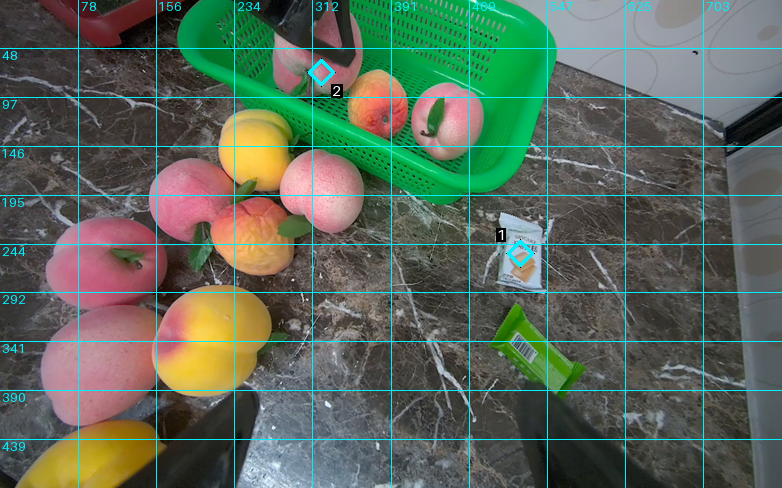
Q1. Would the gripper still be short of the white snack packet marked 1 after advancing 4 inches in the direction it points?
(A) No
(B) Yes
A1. B

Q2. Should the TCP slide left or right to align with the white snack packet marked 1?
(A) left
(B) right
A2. B

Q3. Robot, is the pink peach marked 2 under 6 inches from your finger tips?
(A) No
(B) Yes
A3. A

